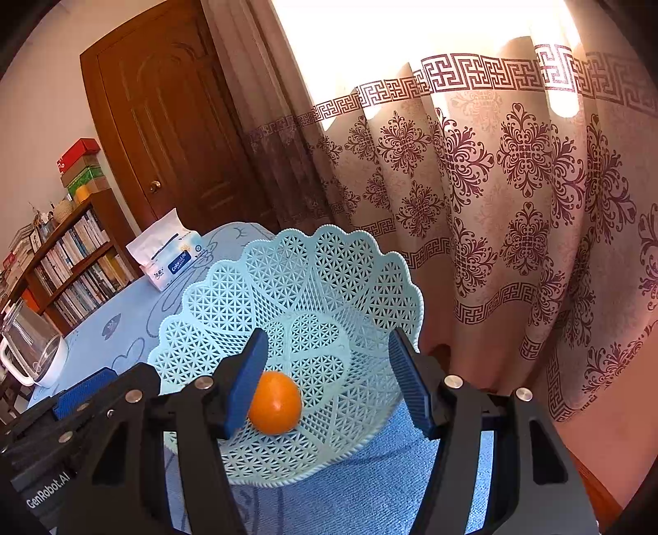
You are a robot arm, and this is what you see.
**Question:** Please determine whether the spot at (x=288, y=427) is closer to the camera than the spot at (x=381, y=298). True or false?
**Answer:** True.

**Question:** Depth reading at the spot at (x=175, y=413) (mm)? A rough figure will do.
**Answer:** 61 millimeters.

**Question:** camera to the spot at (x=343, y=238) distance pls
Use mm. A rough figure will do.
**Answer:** 226 millimeters.

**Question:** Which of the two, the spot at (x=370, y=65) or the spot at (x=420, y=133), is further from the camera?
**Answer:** The spot at (x=420, y=133).

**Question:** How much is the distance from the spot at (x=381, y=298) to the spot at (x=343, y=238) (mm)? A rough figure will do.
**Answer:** 67 millimeters.

